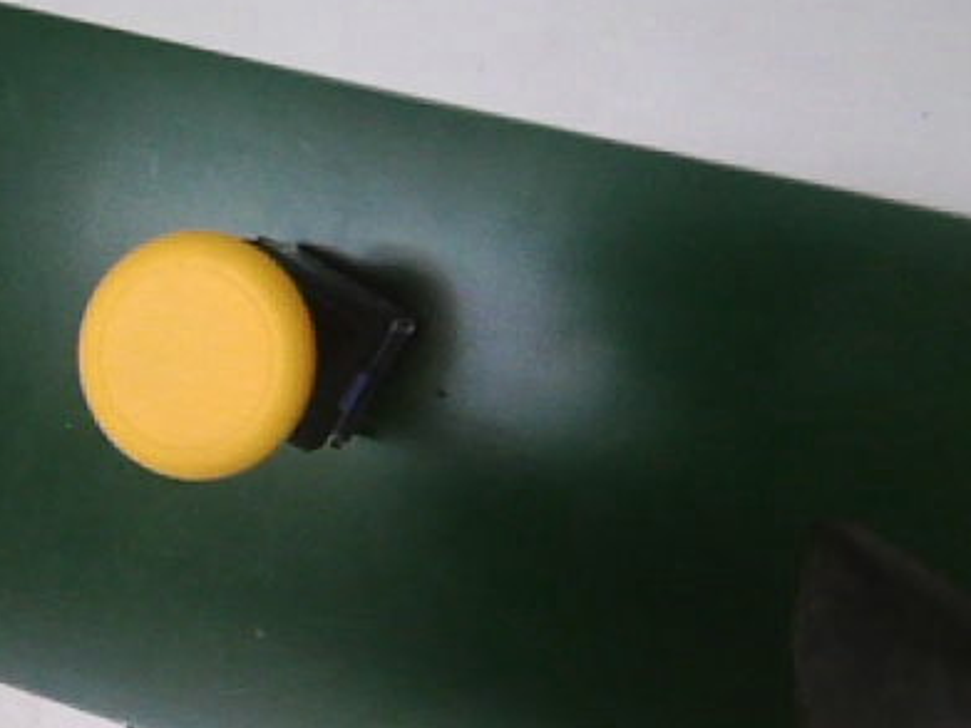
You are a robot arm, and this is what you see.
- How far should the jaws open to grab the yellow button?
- The span of the yellow button from edge to edge is 1.4 inches.
